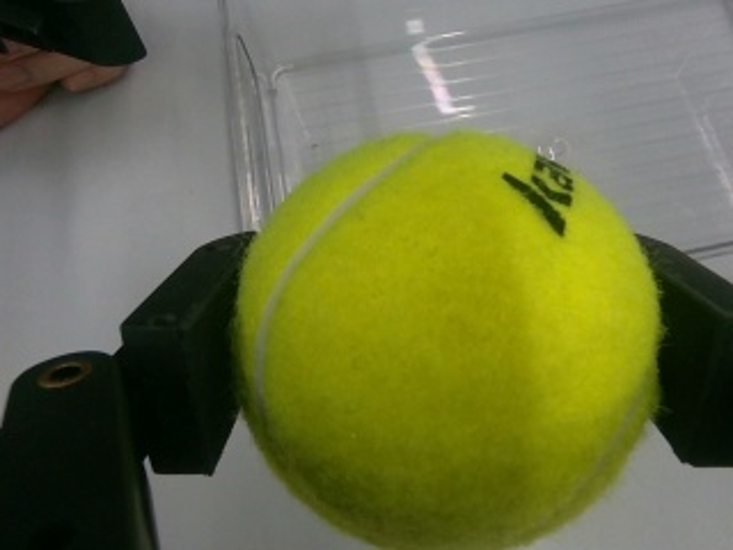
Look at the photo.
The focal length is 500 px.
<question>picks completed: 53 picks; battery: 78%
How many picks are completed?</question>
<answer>53 picks</answer>
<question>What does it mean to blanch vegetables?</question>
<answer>Boil briefly, then cool in ice water</answer>
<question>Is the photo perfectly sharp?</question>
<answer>No, it's a bit soft and grainy</answer>
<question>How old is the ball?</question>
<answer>Can't tell from the photo</answer>
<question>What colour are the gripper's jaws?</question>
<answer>Black</answer>
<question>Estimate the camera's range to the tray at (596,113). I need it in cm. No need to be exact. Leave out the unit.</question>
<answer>24</answer>
